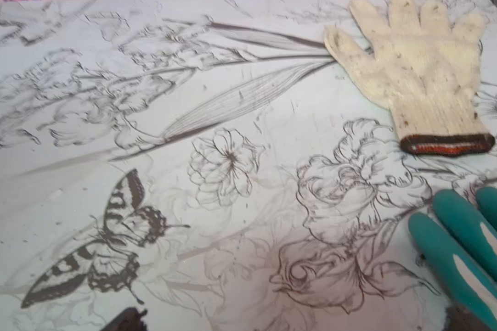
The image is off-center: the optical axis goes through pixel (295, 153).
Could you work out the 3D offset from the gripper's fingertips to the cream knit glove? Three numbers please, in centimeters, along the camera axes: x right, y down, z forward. (10.8, -11.7, 18.3)
